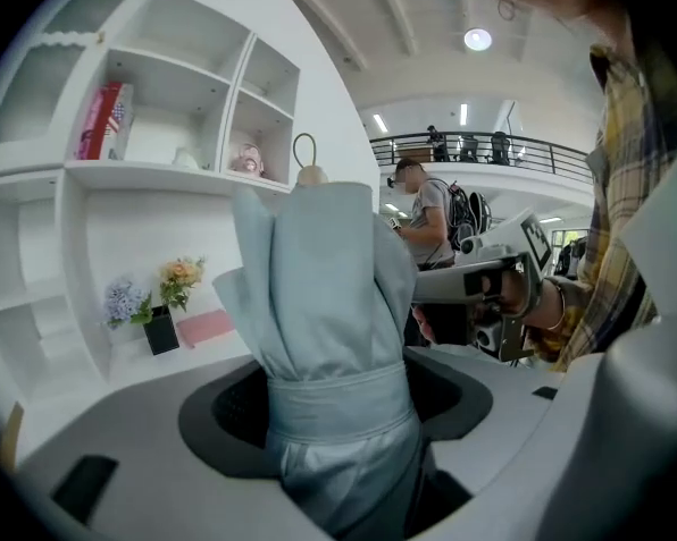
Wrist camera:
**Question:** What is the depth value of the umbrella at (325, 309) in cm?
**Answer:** about 7.7 centimetres

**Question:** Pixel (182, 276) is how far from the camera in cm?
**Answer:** about 36.8 centimetres

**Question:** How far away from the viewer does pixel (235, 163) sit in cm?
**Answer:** about 55.6 centimetres

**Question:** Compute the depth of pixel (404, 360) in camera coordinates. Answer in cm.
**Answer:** about 9.0 centimetres

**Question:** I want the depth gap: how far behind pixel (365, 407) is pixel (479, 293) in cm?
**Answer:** about 5.2 centimetres

